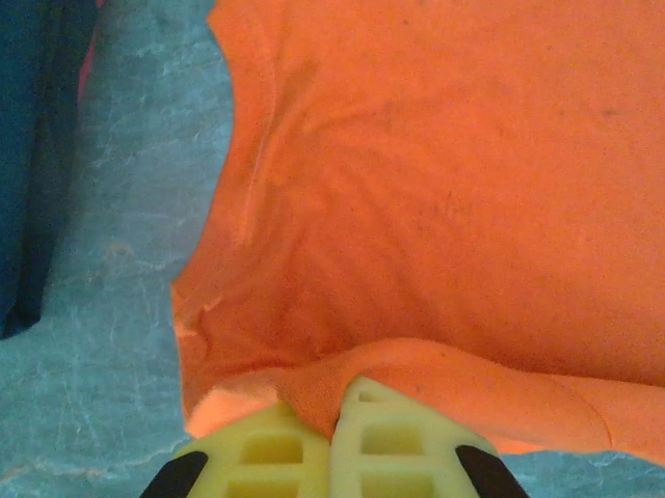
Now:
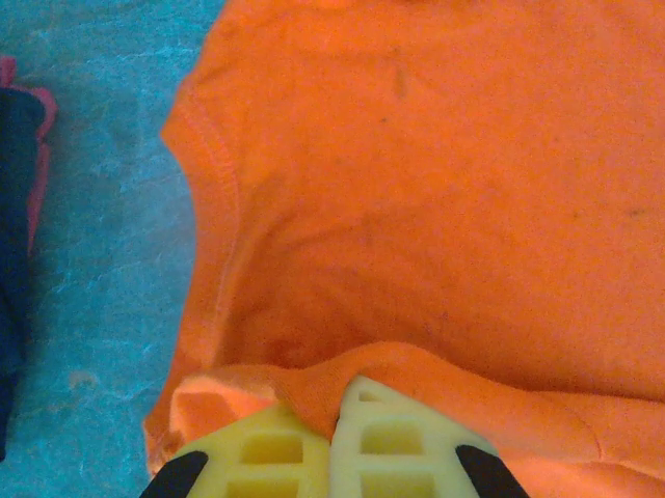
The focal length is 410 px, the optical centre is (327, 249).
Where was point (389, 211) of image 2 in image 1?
[406, 101]
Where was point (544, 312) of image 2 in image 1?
[534, 195]
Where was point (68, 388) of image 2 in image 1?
[101, 258]
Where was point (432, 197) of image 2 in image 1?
[444, 91]
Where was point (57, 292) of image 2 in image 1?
[97, 166]
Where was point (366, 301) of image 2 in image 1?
[383, 180]
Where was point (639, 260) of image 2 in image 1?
[612, 153]
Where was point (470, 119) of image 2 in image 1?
[478, 25]
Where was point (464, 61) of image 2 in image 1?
out of view
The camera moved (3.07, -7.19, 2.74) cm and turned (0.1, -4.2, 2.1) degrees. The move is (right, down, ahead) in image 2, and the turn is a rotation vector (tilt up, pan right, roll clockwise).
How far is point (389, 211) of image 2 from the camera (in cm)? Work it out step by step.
Same point in image 1: (406, 101)
Lens distortion: small
With the camera's turn undone = (406, 101) rotated by (-0.1, 4.2, -2.1) degrees = (432, 96)
Disparity in y = 96 − 211 = -115 px
Pixels from centre = 96 − 249 = -153 px
Depth = (focal length × move down − pixels from centre × move ahead) ÷ disparity = (410 × (-7.19) − (-153) × 2.74) ÷ (-115) = (-2947.9 − (-419.22)) ÷ (-115) = -2528.68 ÷ (-115) = 22.0 cm
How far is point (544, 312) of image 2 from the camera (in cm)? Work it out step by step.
Same point in image 1: (534, 195)
Lens distortion: small
With the camera's turn undone = (534, 195) rotated by (-0.1, 4.2, -2.1) degrees = (571, 185)
Disparity in y = 185 − 312 = -127 px
Pixels from centre = 185 − 249 = -64 px
Depth = (focal length × move down − pixels from centre × move ahead) ÷ disparity = (410 × (-7.19) − (-64) × 2.74) ÷ (-127) = (-2947.9 − (-175.36)) ÷ (-127) = -2772.54 ÷ (-127) = 21.8 cm
